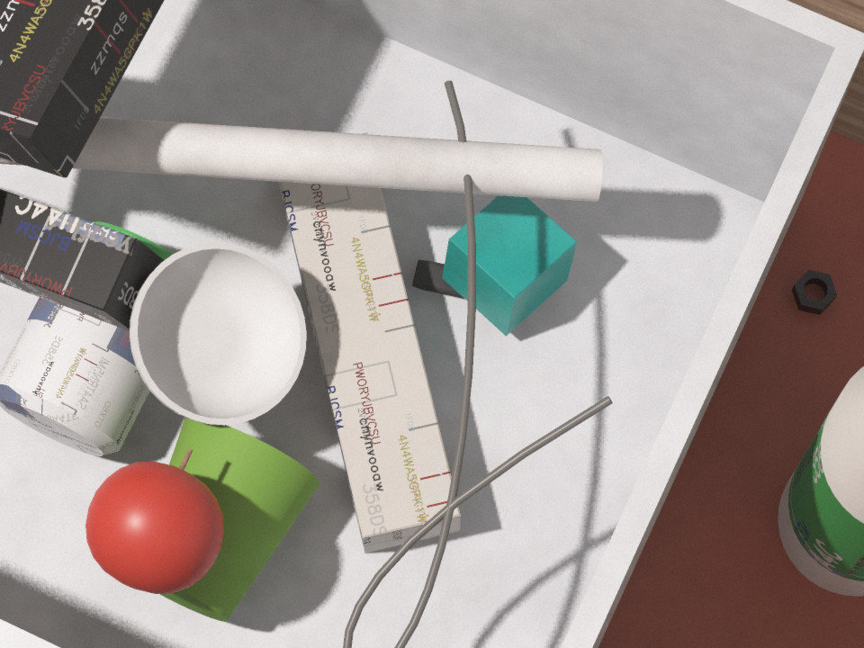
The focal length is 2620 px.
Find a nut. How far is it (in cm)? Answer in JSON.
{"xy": [822, 283], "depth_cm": 133.4}
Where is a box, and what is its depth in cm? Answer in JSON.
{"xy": [370, 360], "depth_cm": 128.6}
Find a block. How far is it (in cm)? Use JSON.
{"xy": [510, 260], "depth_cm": 128.5}
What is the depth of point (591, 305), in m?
1.33
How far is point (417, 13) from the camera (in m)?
1.32
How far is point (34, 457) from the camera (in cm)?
131.3
